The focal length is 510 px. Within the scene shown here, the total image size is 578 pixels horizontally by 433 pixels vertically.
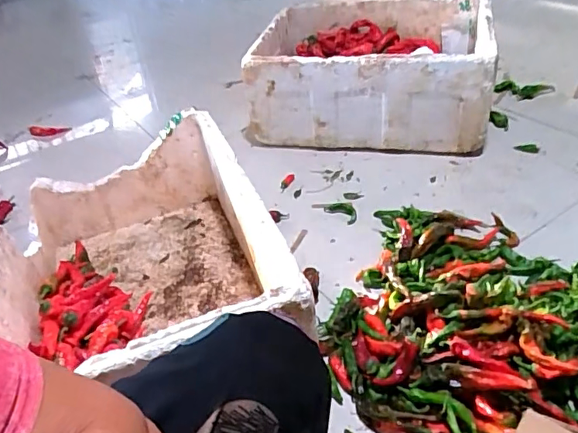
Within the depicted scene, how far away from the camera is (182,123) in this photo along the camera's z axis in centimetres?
108.1

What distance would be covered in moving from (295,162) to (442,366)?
26.92 inches

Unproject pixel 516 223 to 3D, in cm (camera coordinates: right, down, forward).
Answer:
(47.5, 1.5, 111.3)

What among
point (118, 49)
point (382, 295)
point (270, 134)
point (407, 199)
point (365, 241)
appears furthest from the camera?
point (118, 49)

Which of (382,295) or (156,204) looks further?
(156,204)

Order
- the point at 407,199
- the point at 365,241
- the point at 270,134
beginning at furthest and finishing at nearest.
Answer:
the point at 270,134
the point at 407,199
the point at 365,241

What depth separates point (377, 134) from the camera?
1.29m

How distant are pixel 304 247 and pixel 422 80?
47.9 cm

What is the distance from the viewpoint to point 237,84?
1691mm

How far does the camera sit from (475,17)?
5.160ft

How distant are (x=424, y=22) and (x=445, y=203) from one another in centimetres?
68.0

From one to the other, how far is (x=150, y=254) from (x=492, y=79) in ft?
2.82

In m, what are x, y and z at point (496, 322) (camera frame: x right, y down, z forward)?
(0.312, 0.161, 0.800)

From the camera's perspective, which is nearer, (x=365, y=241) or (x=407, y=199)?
(x=365, y=241)

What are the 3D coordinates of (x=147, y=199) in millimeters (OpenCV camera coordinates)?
(-319, -37, 1138)

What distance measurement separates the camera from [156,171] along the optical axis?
111.7 cm

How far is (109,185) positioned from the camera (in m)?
1.11

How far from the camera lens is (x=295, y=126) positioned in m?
1.32

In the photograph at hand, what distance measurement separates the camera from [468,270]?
96.9 centimetres

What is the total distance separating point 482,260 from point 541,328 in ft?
0.74

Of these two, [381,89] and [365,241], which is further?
[381,89]

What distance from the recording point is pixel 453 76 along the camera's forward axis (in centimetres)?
119.2

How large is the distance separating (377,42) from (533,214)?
66.5cm
